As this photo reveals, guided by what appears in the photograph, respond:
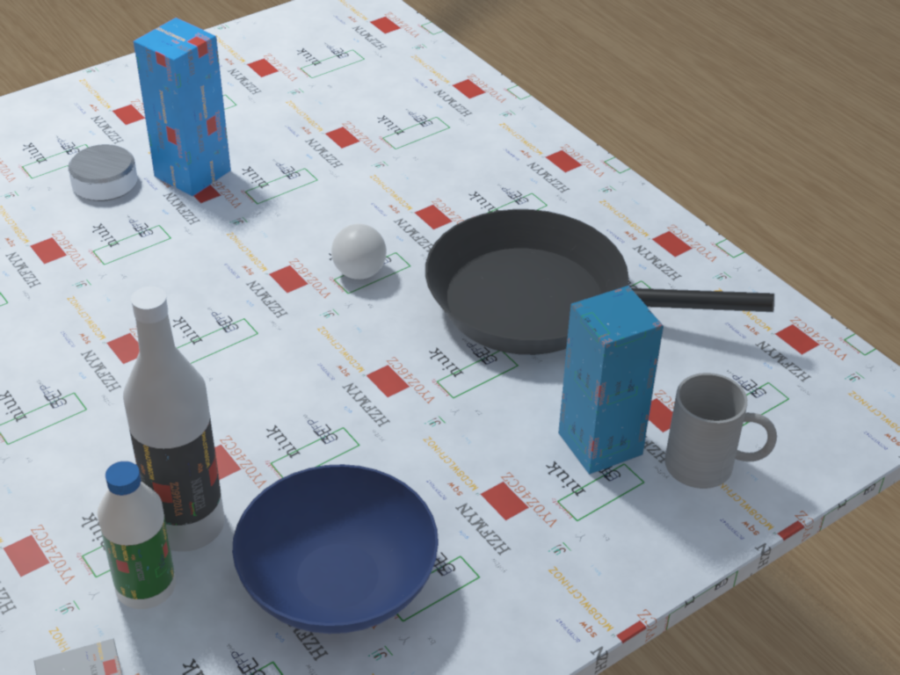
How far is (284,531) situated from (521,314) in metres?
0.423

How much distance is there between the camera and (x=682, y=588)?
137.4cm

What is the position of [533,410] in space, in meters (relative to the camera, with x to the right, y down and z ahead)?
(0.092, 0.080, 1.550)

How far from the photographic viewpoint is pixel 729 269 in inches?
68.26

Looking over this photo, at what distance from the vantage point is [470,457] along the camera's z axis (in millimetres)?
1497

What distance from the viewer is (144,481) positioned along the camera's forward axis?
134.2cm

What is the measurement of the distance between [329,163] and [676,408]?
66.9 centimetres

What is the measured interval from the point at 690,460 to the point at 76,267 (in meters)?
0.780

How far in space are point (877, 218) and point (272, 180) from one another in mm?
1837

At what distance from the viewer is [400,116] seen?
196.8 centimetres

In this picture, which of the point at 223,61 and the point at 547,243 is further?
the point at 223,61

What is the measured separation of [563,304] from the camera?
1674mm

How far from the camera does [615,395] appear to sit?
1.413m

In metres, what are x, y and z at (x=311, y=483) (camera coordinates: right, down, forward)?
(-0.139, 0.147, 1.411)

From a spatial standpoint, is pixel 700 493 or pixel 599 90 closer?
pixel 700 493

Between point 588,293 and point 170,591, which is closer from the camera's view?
point 170,591

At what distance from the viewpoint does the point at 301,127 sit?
1945 millimetres
